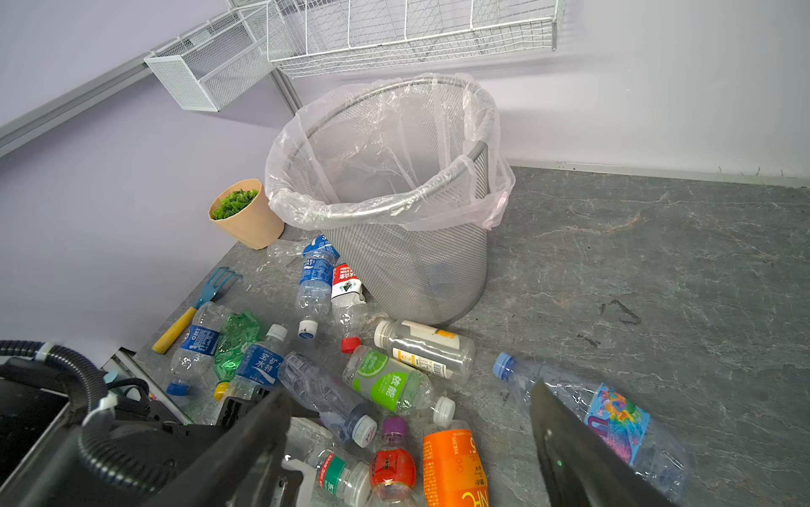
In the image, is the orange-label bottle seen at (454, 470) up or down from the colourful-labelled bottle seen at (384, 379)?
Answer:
Down.
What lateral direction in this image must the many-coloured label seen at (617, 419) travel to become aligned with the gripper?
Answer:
Left.
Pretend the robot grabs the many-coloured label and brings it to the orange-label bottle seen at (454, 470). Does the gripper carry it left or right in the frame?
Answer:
Left.
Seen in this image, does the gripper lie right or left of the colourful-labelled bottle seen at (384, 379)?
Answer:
Right.
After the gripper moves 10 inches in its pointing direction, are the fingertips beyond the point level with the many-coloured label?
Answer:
Yep.
